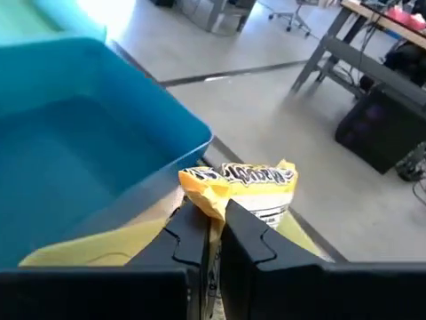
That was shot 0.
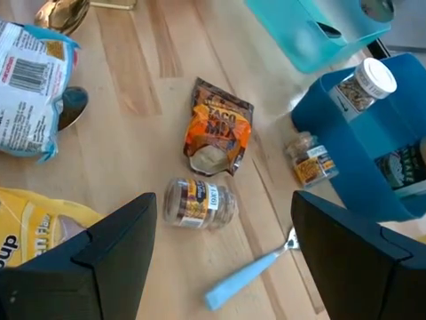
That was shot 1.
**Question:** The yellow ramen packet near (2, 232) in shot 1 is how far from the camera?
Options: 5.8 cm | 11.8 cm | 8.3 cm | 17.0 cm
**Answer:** 17.0 cm

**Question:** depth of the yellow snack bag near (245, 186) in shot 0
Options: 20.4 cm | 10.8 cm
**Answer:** 10.8 cm

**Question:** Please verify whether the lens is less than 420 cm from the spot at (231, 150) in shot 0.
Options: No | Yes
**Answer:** Yes

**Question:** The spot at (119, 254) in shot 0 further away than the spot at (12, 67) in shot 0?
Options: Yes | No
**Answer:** No

